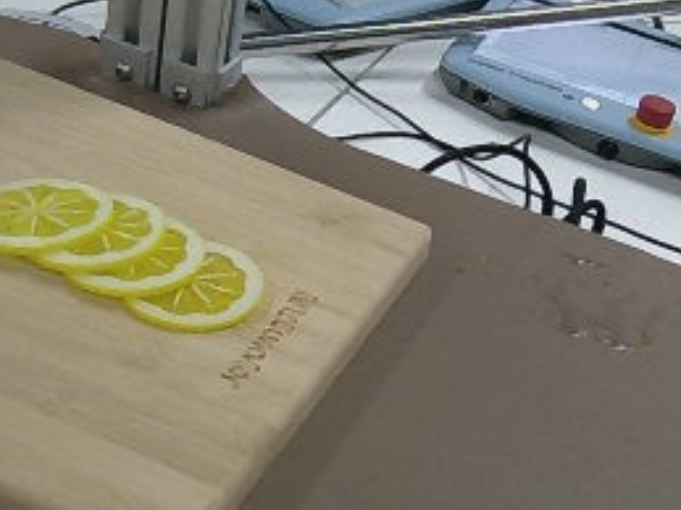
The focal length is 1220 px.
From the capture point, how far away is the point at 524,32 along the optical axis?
1.02m

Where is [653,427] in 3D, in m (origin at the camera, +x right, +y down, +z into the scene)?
(0.133, 0.073, 0.503)

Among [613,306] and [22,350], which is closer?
[22,350]

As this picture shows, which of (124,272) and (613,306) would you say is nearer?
(124,272)

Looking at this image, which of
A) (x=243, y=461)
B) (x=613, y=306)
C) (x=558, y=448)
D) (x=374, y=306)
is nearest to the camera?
(x=243, y=461)

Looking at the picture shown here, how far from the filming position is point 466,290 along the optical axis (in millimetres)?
562

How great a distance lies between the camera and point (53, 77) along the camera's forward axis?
2.094 feet

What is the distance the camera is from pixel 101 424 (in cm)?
42.8

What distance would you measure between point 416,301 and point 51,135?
7.18 inches

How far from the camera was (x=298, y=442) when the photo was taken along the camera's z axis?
0.46 metres

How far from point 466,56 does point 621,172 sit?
6.22 inches

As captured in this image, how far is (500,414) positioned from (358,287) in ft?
0.27

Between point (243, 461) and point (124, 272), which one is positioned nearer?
point (243, 461)

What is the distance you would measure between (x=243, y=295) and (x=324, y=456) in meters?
0.08

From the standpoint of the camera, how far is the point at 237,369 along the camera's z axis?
1.519 ft

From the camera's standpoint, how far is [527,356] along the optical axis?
1.735 feet

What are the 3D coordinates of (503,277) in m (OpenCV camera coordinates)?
(0.078, 0.011, 0.578)

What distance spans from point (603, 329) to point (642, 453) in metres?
0.08

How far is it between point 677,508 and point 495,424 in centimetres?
8.0

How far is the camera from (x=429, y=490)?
17.75 inches

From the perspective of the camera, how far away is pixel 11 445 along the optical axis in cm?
41.4

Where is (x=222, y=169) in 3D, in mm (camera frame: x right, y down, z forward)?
(-54, -39, 577)

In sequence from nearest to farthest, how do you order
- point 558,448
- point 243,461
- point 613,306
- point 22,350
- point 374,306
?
point 243,461 → point 22,350 → point 558,448 → point 374,306 → point 613,306
